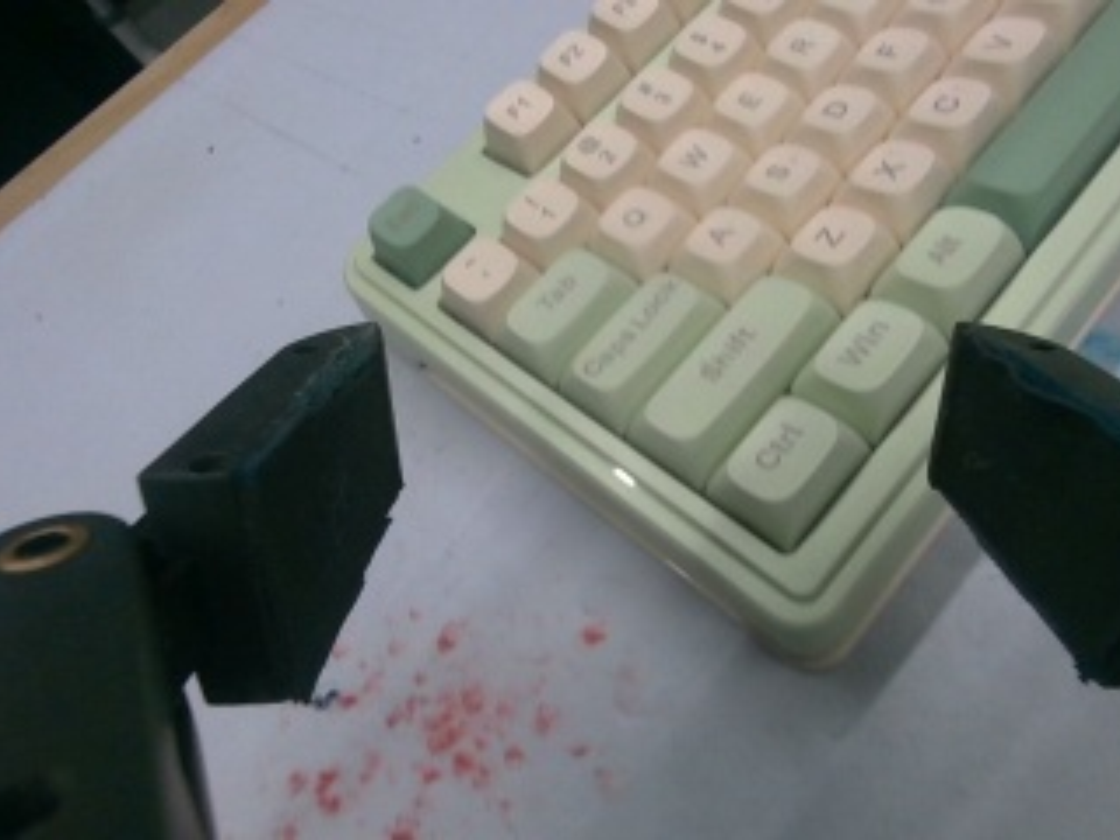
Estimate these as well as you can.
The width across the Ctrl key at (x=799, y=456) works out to 1.7 centimeters.
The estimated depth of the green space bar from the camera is 13.4 centimeters.
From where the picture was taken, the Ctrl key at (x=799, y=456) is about 12.1 centimeters away.
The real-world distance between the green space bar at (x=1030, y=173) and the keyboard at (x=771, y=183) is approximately 4.6 centimeters.
